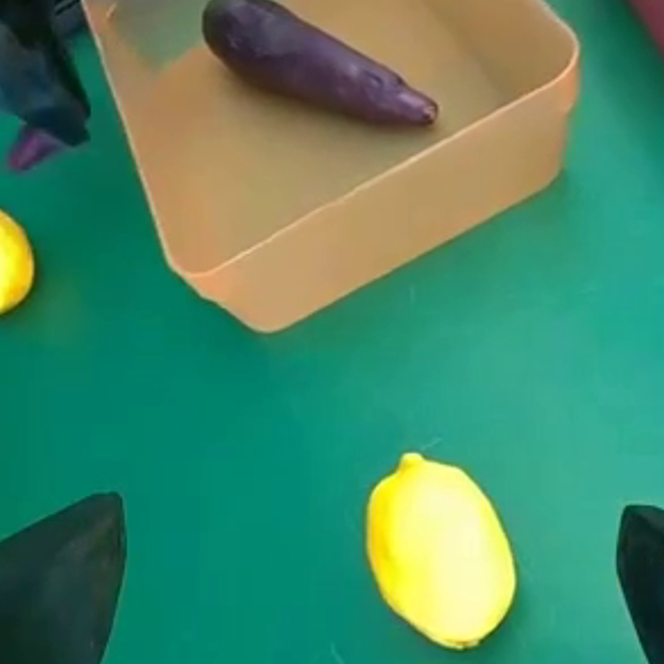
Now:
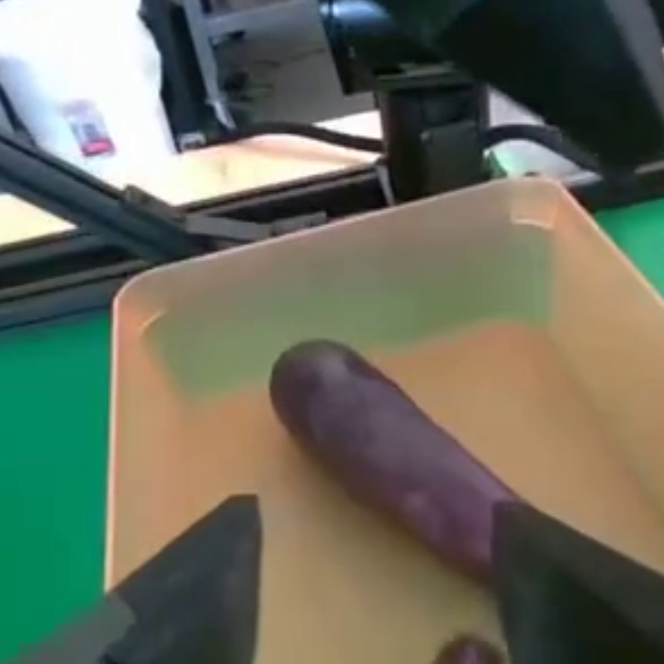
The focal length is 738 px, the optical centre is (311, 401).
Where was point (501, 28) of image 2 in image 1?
moved
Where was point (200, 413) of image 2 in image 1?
[164, 77]
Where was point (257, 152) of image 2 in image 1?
out of view
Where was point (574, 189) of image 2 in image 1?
out of view
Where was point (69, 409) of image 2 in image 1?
hidden
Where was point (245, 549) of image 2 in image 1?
on the gripper
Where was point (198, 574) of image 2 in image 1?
on the gripper
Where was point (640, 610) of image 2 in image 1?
on the gripper
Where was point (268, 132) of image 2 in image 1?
out of view
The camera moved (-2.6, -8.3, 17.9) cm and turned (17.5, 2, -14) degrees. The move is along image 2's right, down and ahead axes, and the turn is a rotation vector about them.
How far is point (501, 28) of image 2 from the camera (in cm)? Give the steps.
In image 1: it moved, so can't triangulate
Estimated depth ≈ 11.1 cm
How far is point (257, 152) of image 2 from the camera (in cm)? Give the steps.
In image 1: out of view, so can't triangulate
Estimated depth ≈ 51.7 cm
